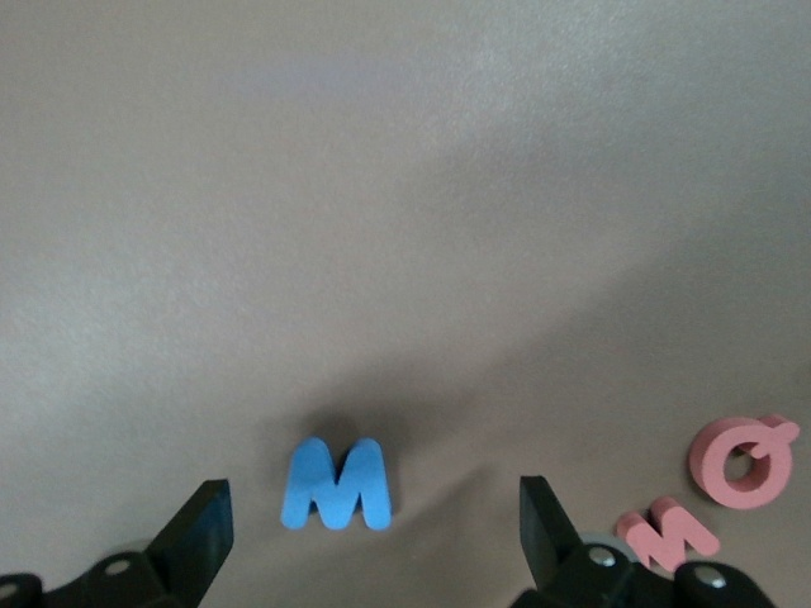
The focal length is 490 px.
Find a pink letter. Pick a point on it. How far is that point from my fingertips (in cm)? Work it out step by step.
Where the fingertips would meet: at (376, 484), depth ≈ 16.4 cm
Pink letter: at (764, 437), depth ≈ 17.2 cm
Forward = object depth - fingertip depth = 17.2 - 16.4 = 0.8 cm
Right of the fingertips ≈ 13.7 cm
Down from the fingertips ≈ -1.3 cm
Distance = √(forward² + right² + down²) = √(0.8² + 13.7² + (-1.3)²) = 13.8 cm
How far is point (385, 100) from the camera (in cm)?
16.3
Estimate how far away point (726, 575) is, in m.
0.093
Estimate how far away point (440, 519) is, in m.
0.182
